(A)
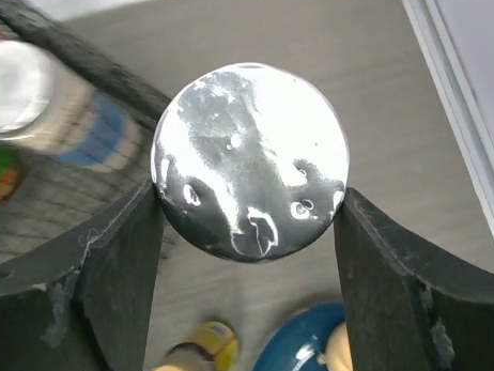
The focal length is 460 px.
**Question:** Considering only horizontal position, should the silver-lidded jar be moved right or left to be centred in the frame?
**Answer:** Right.

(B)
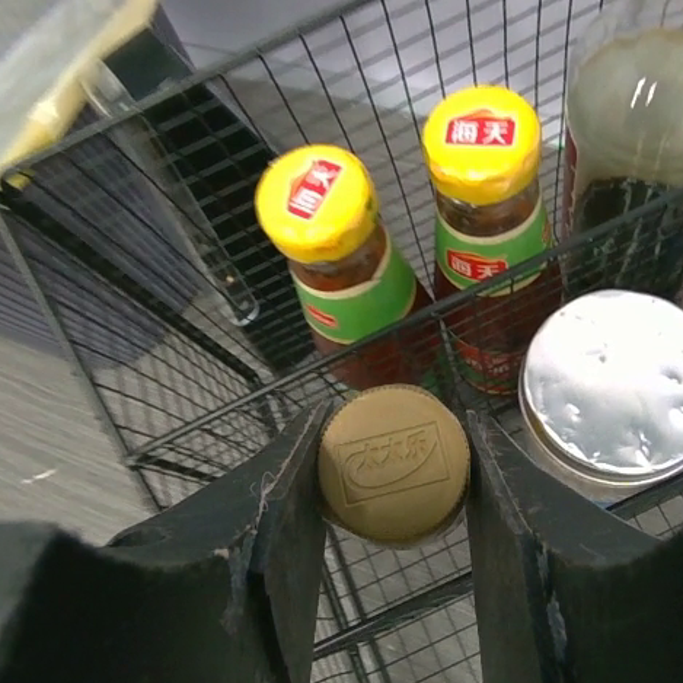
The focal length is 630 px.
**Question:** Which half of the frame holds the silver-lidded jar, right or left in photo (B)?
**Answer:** Right.

